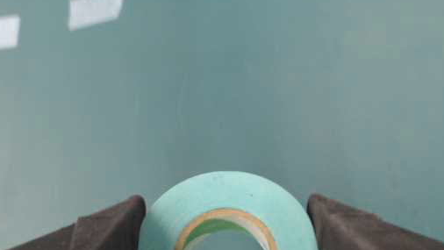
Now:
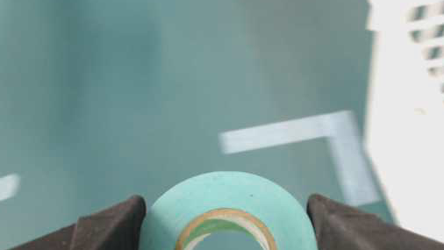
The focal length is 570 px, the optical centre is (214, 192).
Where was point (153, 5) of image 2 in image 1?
out of view
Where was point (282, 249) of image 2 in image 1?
moved
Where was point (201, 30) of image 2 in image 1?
out of view
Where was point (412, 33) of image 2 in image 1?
out of view
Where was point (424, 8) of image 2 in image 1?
out of view
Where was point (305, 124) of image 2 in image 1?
out of view
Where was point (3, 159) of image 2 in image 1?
out of view
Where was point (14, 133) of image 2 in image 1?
out of view
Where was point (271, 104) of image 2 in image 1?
out of view
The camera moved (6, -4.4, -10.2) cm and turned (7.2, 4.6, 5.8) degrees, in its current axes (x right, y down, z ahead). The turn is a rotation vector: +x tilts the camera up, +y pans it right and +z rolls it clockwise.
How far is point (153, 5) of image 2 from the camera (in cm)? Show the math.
In image 1: out of view, so can't triangulate
Depth by eye: about 45.7 cm
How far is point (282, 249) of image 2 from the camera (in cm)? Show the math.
In image 1: it moved, so can't triangulate
Depth by eye: about 15.5 cm
